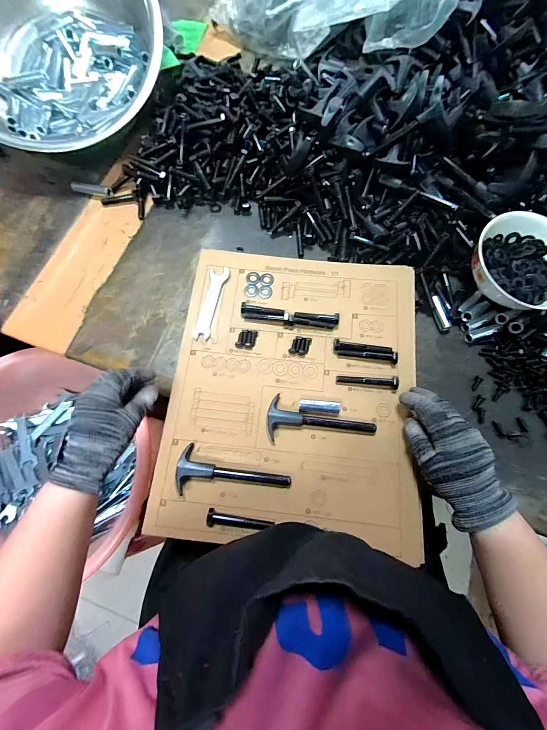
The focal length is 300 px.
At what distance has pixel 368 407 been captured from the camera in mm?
376

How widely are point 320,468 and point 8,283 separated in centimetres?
54.2

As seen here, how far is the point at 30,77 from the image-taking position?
51.8cm

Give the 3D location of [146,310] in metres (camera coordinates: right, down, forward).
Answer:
(-0.190, -0.081, 0.446)

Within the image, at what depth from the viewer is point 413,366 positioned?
0.397m

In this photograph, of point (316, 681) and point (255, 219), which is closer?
point (316, 681)

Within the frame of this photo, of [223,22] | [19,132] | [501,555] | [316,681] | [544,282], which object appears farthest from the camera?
[223,22]

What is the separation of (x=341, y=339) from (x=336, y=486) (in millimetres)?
185

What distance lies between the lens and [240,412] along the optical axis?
0.378 metres

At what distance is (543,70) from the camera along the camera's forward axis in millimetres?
503

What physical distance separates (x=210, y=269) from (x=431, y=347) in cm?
33.8

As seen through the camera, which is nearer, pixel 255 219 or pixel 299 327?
pixel 299 327

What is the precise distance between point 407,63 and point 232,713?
2.341ft

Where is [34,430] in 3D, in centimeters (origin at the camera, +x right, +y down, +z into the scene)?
(-45.3, 12.5, 56.6)

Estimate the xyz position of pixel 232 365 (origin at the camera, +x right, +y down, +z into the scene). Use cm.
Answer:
(-5.5, 0.0, 39.4)

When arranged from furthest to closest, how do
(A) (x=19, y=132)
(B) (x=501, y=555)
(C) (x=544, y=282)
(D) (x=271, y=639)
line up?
(A) (x=19, y=132) > (C) (x=544, y=282) > (B) (x=501, y=555) > (D) (x=271, y=639)

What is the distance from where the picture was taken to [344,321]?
16.16 inches

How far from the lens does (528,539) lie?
28.0 cm

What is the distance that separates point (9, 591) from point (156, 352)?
277mm

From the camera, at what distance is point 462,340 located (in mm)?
427

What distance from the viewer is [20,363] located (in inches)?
21.18

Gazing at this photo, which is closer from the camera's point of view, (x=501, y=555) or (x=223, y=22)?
(x=501, y=555)

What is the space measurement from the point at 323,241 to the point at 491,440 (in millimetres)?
366
